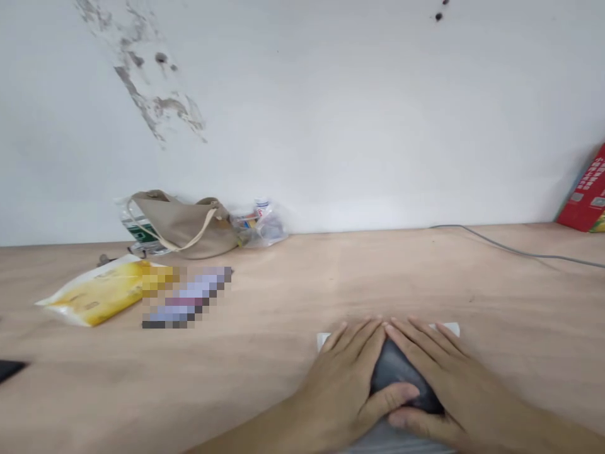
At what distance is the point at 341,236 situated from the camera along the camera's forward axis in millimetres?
587

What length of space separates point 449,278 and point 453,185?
374 mm

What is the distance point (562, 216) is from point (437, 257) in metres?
0.45

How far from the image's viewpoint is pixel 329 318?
0.32 m

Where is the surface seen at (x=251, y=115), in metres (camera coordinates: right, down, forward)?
(-0.125, -0.387, 0.566)

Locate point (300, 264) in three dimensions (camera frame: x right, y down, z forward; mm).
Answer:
(-1, 118, 481)

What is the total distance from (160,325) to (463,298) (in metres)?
0.51

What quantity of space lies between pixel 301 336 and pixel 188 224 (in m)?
0.40

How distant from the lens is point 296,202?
619 millimetres

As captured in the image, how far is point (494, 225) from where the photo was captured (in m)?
0.47

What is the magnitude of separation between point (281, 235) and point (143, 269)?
30.1cm

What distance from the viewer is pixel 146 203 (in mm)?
533

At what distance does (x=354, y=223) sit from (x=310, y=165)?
0.26 meters

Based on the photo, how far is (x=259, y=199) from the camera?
1.928ft

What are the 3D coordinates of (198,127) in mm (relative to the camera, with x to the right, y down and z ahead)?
(-244, -325, 561)

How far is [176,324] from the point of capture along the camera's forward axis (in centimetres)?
38.7

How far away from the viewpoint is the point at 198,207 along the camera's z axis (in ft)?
1.69

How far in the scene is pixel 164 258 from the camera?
65.8 cm

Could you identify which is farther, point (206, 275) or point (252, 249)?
point (252, 249)
